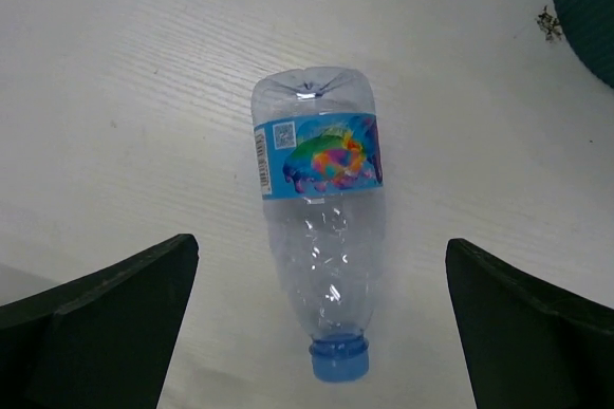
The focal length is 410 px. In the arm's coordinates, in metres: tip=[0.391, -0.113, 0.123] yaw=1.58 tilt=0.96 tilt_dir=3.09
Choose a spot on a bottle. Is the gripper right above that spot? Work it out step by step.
Bottle: at (315, 128)
Where the gripper would land: (312, 239)
Gap right in the image: about 0.000 m
Gap up in the image: about 0.052 m
Image right, in the arm's axes = (cos(yaw), sin(yaw)) = (cos(1.58), sin(1.58)) = (-0.009, 1.000)
Image up, in the arm's axes = (-sin(yaw), cos(yaw)) = (-1.000, -0.009)
Move = gap right * image right + gap up * image up = 0.000 * (-0.009, 1.000) + 0.052 * (-1.000, -0.009) = (-0.052, 0.000) m
Target = tip + move = (0.391, -0.113) + (-0.052, 0.000) = (0.339, -0.113) m
Distance to move = sqrt((-0.052)^2 + 0.000^2) = 0.052 m
Lined up (within 0.02 m)? 0.052 >= 0.02, so no
